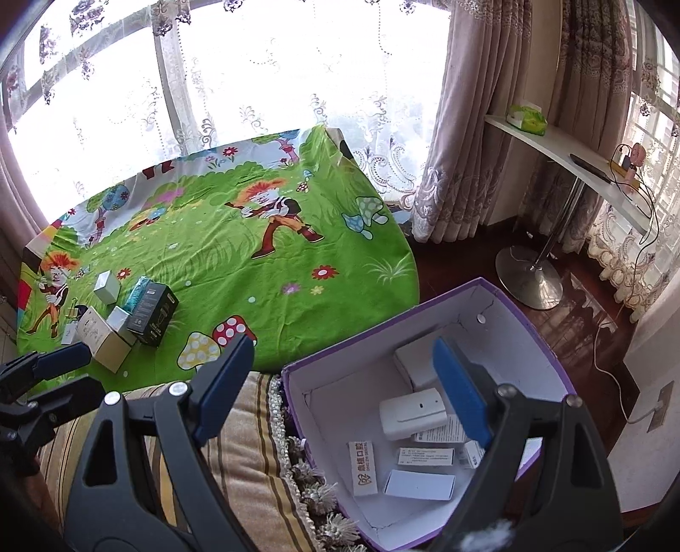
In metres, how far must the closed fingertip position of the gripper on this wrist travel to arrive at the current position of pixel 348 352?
0.186

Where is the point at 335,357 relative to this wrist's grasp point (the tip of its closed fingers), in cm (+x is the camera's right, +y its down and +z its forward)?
(-1.1, 7.4, 16.5)

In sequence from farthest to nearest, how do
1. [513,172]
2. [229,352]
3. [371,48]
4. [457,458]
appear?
[513,172] → [371,48] → [457,458] → [229,352]

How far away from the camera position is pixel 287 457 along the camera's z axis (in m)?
0.170

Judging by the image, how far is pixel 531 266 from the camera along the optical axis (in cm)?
107.9

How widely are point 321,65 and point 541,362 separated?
0.878 meters

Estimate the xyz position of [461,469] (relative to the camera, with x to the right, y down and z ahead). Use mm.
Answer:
(154, 270, 238)

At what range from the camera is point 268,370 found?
275 millimetres

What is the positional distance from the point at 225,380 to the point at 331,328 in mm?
227

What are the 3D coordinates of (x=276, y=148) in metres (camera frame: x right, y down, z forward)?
(-0.184, -0.312, 0.641)

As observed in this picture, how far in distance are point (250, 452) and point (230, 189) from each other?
546 mm

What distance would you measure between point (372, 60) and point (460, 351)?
87.8 centimetres

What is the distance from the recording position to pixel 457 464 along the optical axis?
242 millimetres

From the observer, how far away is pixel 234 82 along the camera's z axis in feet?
1.848

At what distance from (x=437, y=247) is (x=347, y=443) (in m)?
1.122

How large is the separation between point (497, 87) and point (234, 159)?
2.984 feet

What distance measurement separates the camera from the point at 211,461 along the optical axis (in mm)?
130

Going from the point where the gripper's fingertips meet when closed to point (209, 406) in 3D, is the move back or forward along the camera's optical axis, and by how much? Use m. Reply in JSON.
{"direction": "back", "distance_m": 0.062}

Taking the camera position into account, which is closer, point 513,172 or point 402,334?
point 402,334

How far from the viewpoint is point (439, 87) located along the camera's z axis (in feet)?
2.459

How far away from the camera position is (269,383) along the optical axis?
0.833 feet

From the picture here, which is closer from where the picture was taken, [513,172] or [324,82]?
[324,82]

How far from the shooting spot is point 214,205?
20.09 inches

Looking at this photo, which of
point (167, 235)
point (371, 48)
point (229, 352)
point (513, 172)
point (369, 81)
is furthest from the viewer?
point (513, 172)

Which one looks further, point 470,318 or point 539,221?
point 539,221

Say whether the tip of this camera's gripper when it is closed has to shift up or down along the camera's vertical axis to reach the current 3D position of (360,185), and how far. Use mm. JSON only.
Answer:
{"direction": "up", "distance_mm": 166}

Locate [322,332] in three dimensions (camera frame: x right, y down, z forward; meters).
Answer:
(-0.026, 0.080, 0.301)
